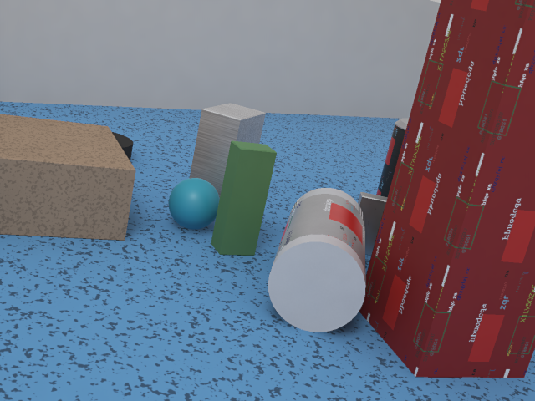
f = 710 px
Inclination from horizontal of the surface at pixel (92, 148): 0°
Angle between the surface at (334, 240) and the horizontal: 8°
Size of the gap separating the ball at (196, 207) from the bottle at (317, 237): 5.8 centimeters
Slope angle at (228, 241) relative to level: 90°
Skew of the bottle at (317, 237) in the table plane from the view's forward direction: 4°
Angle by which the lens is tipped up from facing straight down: 73°
